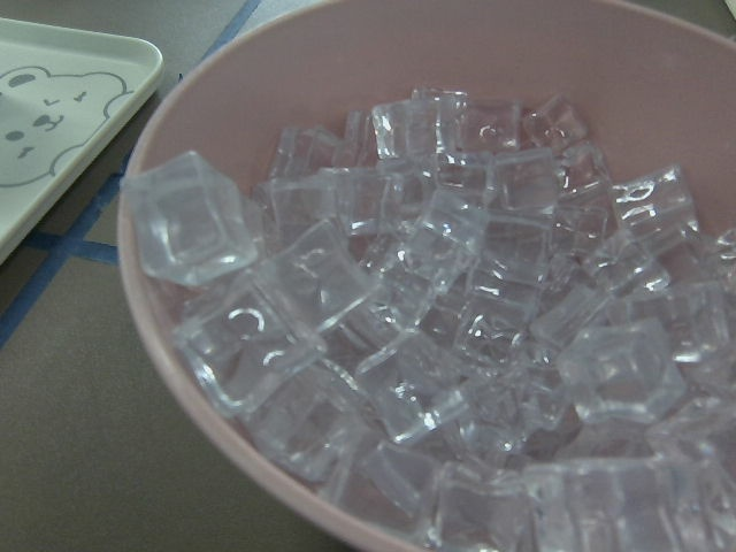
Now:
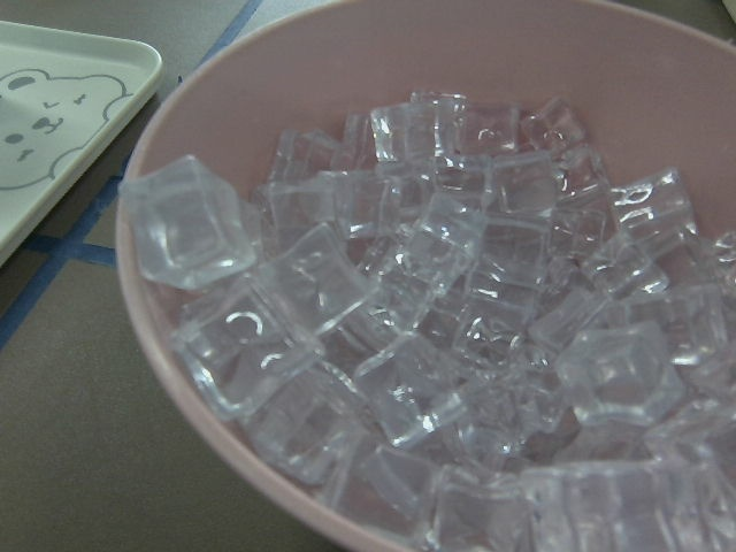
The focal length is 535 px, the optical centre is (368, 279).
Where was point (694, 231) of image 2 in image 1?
[695, 228]
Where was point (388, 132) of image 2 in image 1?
[389, 129]
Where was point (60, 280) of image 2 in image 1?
[61, 277]
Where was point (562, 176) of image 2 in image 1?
[564, 173]
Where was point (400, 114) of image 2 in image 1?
[402, 111]
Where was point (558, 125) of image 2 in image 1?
[559, 123]
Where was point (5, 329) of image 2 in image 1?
[5, 326]
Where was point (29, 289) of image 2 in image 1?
[29, 286]
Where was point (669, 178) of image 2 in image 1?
[671, 175]
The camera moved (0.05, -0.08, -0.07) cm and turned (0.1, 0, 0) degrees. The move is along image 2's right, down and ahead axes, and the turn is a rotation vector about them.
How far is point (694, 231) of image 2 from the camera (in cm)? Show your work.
Same point in image 1: (695, 228)
Lens distortion: small
With the camera's turn undone = (695, 228) rotated by (-0.1, 0, 0) degrees = (695, 229)
Parallax in y = 229 - 231 = -2 px, too small to triangulate
Depth by eye ≈ 19.6 cm
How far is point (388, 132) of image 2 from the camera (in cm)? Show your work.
Same point in image 1: (389, 129)
Lens distortion: small
With the camera's turn undone = (389, 129) rotated by (-0.1, 0, 0) degrees = (389, 130)
Parallax in y = 130 - 132 = -2 px, too small to triangulate
Depth by eye ≈ 21.2 cm
